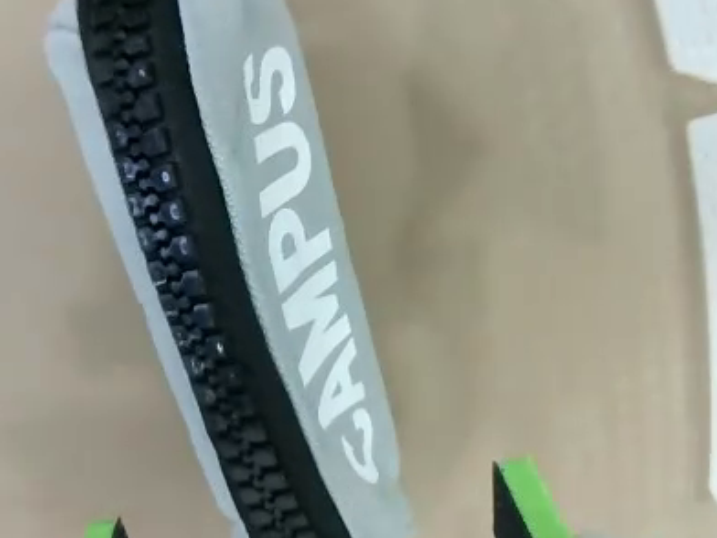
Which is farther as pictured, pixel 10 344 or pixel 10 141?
pixel 10 344

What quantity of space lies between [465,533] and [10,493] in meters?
0.21

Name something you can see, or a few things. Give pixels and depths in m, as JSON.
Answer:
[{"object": "pouch", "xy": [236, 269], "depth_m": 0.144}]

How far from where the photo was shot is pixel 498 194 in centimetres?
24.5

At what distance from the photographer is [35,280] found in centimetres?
23.1

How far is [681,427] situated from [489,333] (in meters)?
0.12

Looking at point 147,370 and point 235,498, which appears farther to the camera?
point 147,370

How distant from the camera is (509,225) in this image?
249 mm

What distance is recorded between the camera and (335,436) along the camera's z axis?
0.22 metres

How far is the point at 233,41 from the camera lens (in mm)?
148

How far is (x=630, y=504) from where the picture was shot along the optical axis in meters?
0.30

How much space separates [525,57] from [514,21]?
0.046 ft

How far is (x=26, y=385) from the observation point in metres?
0.24

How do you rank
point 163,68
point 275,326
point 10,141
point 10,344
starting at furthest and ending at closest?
point 10,344 → point 10,141 → point 275,326 → point 163,68

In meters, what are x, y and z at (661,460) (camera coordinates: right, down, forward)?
(0.150, 0.090, 0.293)

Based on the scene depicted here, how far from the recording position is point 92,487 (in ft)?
0.85

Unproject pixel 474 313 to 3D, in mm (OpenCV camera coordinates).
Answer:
(46, 17, 257)

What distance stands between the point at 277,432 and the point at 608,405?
18.2 centimetres
